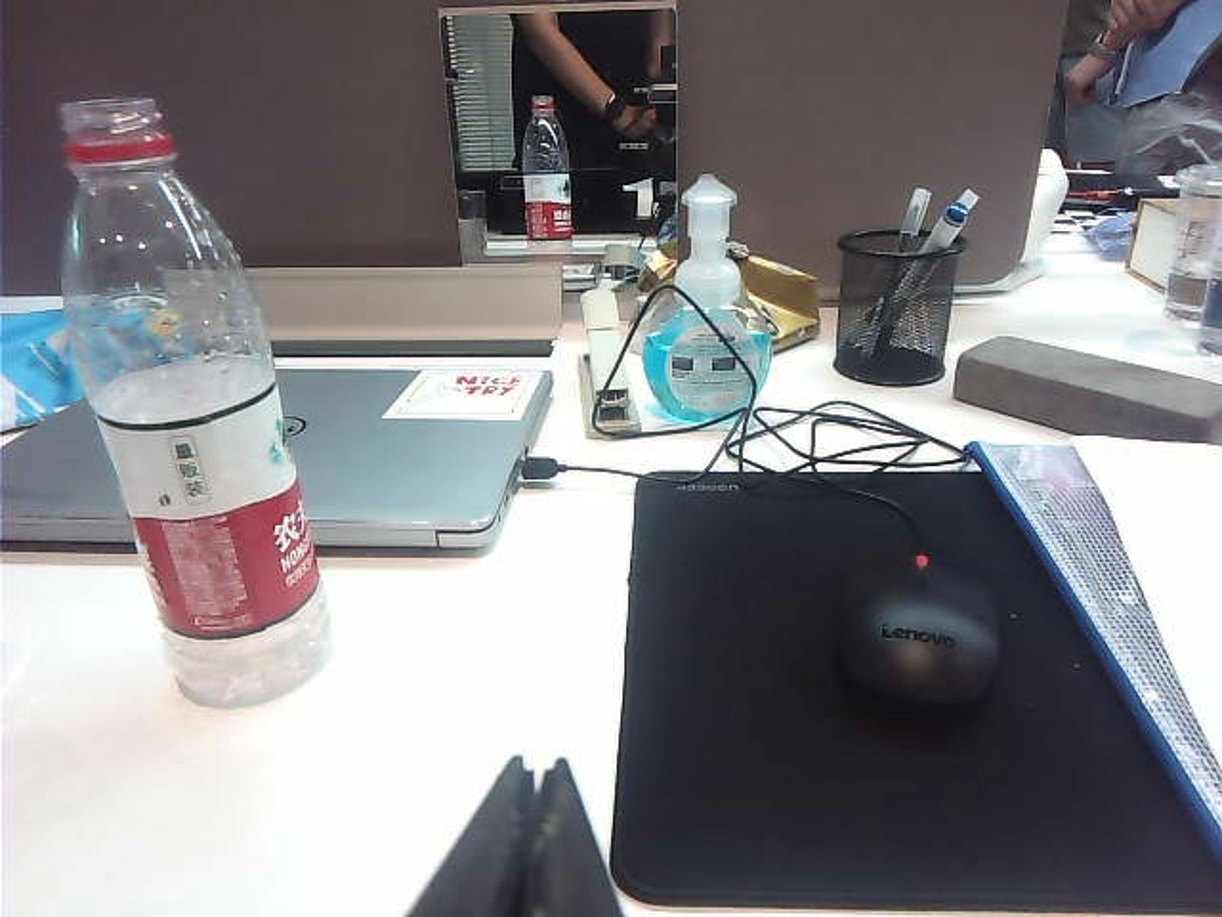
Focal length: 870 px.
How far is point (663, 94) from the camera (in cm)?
74.0
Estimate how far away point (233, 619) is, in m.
0.34
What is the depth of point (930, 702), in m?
0.32
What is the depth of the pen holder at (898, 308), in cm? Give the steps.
Real size ≈ 10.0 cm
Edges: (895, 385), (901, 250)
Apparent size = √((901 − 895)² + (385 − 250)²) = 135 px
Distance = focal length × real size ÷ apparent size = 870 × 10.0 ÷ 135 = 64.4 cm
